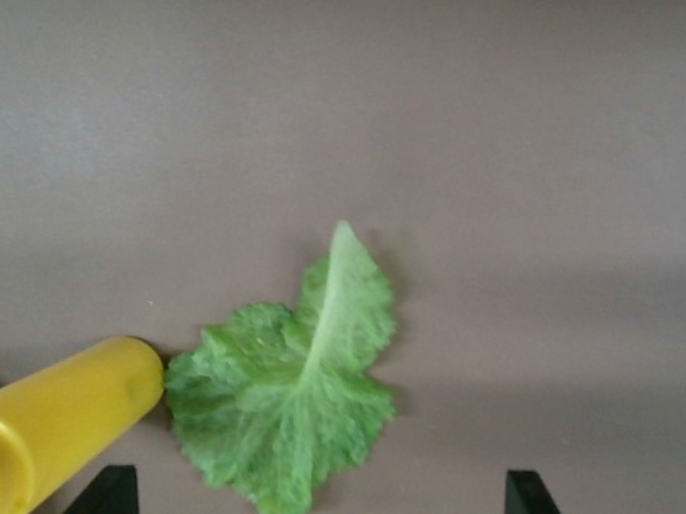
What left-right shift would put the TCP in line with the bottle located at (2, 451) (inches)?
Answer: left by 4.6 in
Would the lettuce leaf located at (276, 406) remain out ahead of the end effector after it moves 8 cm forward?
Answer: yes
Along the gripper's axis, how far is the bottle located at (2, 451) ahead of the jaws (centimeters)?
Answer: 5.4 cm
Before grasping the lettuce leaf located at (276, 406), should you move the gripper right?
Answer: no
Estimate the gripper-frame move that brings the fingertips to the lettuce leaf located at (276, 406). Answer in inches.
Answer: left by 1.5 in, down by 1.6 in, forward by 6.8 in
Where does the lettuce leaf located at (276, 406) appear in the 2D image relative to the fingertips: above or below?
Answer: above
